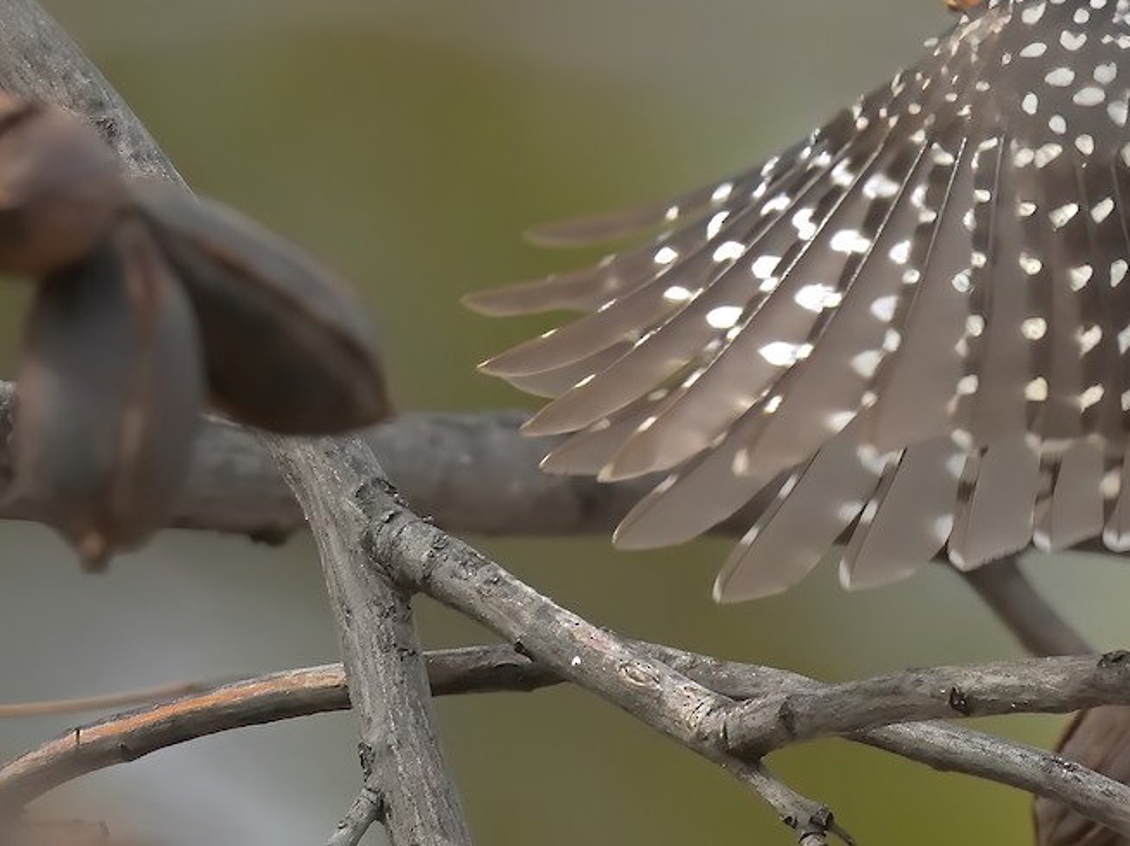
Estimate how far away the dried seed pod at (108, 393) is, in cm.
377.7
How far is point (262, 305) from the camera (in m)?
3.927
